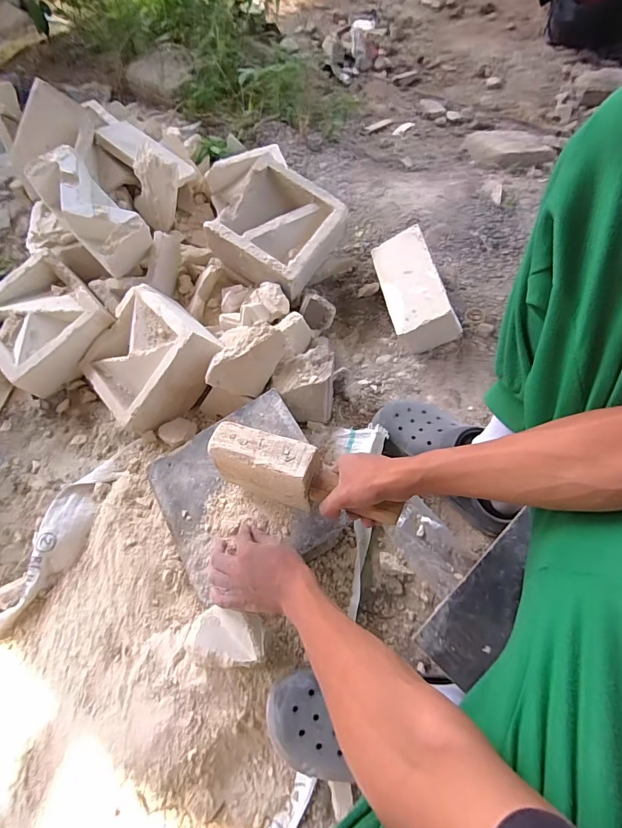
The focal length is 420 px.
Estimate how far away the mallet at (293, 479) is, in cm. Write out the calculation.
Edges: (207, 451), (403, 505)
Physical size ~ 26.0 cm
Size in pixels = sqrt((403 - 207)**2 + (505 - 451)**2) = 203 px
Distance = focal length * physical size / size in pixels = 420 * 26.0 / 203 = 53.8 cm
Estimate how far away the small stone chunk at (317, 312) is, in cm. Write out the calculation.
Edges: (300, 305), (333, 321)
Physical size ~ 7.0 cm
Size in pixels = sqrt((333 - 300)**2 + (321 - 305)**2) = 37 px
Distance = focal length * physical size / size in pixels = 420 * 7.0 / 37 = 79.5 cm
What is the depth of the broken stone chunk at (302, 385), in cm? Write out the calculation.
Edges: (319, 337), (318, 423)
Physical size ~ 14.9 cm
Size in pixels = sqrt((319 - 318)**2 + (423 - 337)**2) = 86 px
Distance = focal length * physical size / size in pixels = 420 * 14.9 / 86 = 72.8 cm
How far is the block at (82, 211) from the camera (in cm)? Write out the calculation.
Edges: (39, 156), (141, 261)
Physical size ~ 27.3 cm
Size in pixels = sqrt((141 - 39)**2 + (261 - 156)**2) = 146 px
Distance = focal length * physical size / size in pixels = 420 * 27.3 / 146 = 78.5 cm
